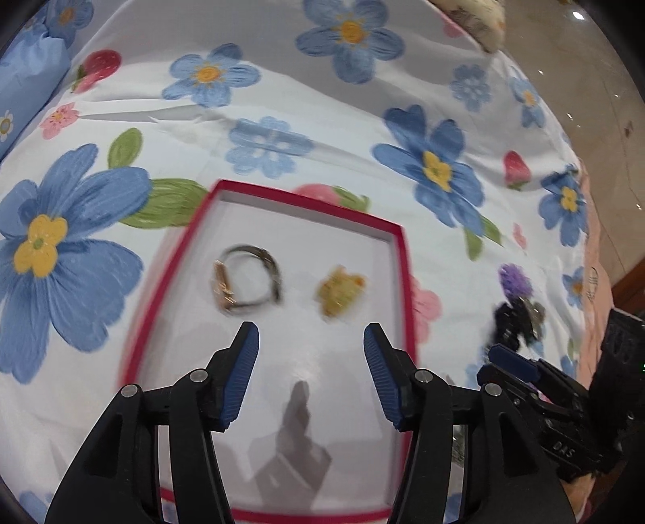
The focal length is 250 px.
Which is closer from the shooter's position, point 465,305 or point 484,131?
point 465,305

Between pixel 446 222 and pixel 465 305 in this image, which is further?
pixel 446 222

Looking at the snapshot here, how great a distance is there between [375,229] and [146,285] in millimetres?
241

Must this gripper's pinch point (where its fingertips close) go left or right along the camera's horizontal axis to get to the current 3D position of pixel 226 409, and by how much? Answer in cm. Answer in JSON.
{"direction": "left", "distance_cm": 2.8}

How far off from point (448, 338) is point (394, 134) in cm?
34.3

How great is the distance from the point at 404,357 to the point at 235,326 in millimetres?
142

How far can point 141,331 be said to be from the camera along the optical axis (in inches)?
5.63

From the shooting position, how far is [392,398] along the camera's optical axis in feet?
0.23

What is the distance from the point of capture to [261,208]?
0.26 metres

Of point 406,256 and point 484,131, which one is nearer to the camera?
point 406,256

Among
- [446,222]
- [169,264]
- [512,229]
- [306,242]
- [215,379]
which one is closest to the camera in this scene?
[215,379]

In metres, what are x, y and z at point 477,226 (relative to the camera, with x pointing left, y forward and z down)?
(-0.313, 0.386, -0.073)

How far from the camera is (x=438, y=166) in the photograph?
40.2cm

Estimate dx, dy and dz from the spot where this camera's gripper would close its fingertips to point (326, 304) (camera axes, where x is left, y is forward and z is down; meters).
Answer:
(-0.014, 0.084, -0.001)

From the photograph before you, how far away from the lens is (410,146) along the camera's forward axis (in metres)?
0.39

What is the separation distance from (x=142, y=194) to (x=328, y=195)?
210 millimetres

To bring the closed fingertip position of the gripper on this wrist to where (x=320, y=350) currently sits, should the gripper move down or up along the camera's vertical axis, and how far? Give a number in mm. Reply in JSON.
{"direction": "down", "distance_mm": 36}

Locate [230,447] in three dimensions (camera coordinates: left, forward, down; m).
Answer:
(0.058, 0.136, 0.131)

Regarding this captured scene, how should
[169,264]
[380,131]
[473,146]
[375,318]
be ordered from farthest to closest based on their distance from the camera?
1. [473,146]
2. [380,131]
3. [375,318]
4. [169,264]

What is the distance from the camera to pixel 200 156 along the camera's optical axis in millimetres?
261

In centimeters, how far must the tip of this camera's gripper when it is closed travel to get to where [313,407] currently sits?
8.4

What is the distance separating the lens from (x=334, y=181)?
299 mm

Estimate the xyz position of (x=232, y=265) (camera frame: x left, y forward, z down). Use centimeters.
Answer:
(7.0, 21.5, 0.0)

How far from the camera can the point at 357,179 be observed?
31.0 cm

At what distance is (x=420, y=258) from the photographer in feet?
0.93

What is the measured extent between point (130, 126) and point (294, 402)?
1.242 ft

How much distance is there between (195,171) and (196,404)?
0.26 m
